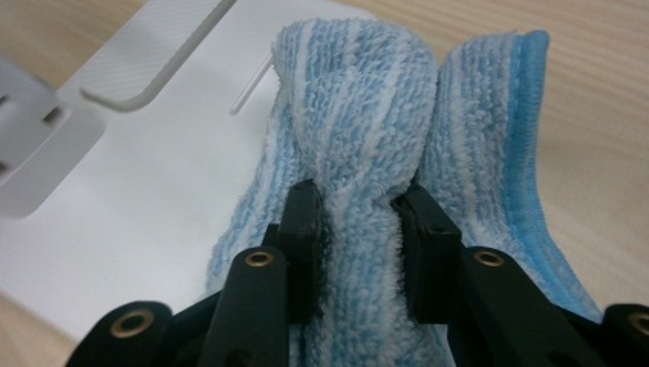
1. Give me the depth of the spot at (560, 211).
11.7 centimetres
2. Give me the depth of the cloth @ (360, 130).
8.3 centimetres
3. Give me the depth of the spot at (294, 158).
9.7 centimetres
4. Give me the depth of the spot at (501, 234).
9.1 centimetres
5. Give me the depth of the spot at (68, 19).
20.3 centimetres
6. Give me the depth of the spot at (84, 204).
13.9 centimetres
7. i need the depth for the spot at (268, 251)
6.9 centimetres
